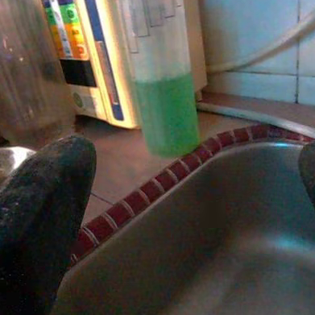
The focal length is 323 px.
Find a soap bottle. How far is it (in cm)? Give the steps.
Location: (158, 66)
Edge pixels: (127, 66), (190, 59)
Size in the image = √((190 − 127)² + (66 − 59)²) = 63 px
Real size ≈ 6.1 cm
Distance from the camera = focal length × real size ÷ size in the image = 323 × 6.1 ÷ 63 = 31.3 cm
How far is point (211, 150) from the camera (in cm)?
35.5
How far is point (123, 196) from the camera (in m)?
0.292
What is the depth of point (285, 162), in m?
0.350
